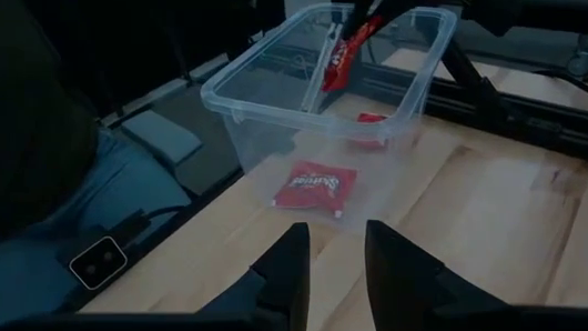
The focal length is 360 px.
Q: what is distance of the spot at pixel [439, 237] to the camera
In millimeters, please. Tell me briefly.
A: Around 357 mm.
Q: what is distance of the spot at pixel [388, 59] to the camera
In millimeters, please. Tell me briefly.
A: Around 518 mm.
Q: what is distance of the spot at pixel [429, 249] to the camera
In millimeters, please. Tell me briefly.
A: Around 348 mm.
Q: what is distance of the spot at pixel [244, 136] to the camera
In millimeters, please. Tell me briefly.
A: Around 335 mm.
